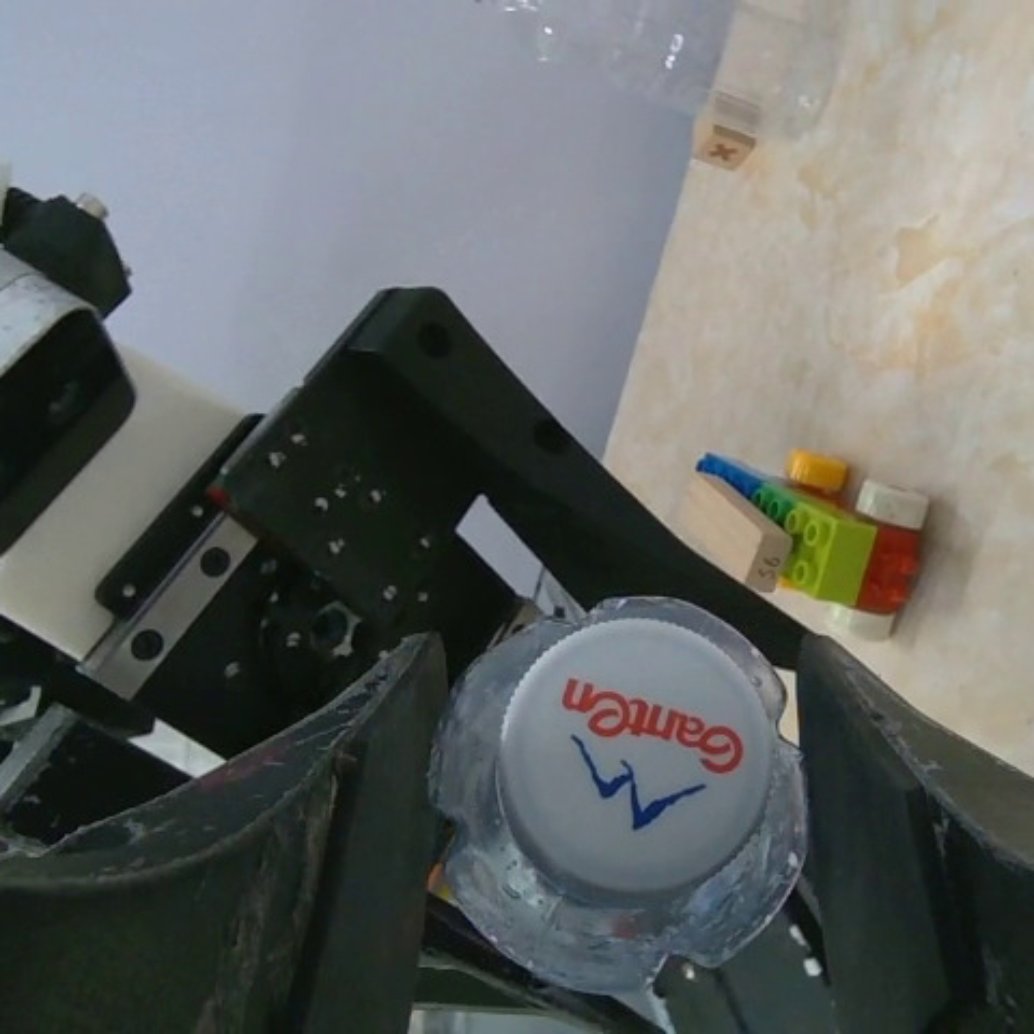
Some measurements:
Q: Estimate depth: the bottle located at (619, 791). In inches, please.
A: 4.2in.
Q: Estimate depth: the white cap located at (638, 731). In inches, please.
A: 4.3in.
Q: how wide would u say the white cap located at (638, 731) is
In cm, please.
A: 3.1cm.
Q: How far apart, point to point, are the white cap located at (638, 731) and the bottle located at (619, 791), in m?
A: 0.007m.
